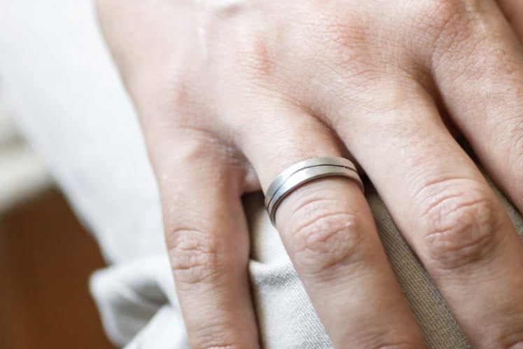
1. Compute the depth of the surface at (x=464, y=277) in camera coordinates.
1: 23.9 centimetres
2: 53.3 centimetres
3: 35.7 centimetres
1
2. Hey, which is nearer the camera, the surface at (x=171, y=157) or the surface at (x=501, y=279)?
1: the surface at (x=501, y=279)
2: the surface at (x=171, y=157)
1
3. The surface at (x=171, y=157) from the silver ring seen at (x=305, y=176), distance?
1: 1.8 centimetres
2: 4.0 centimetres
2
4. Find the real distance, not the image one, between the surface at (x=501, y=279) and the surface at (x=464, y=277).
0.8 centimetres
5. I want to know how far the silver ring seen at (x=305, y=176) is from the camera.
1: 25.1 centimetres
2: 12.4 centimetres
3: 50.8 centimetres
1
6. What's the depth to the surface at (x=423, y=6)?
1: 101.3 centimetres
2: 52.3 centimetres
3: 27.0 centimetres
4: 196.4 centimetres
3
